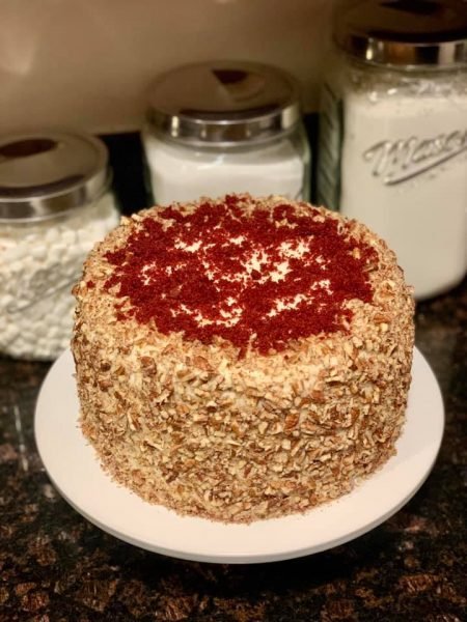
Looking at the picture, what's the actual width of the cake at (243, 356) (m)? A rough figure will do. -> 0.22 metres.
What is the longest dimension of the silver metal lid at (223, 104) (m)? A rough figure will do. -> 0.12 metres.
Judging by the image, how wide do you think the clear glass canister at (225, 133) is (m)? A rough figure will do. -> 0.13 metres.
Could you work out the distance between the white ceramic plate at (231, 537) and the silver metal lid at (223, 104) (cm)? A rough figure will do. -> 39 centimetres.
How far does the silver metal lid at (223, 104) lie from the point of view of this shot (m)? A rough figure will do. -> 1.09 metres.
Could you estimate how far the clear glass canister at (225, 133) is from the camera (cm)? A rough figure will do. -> 107 centimetres.
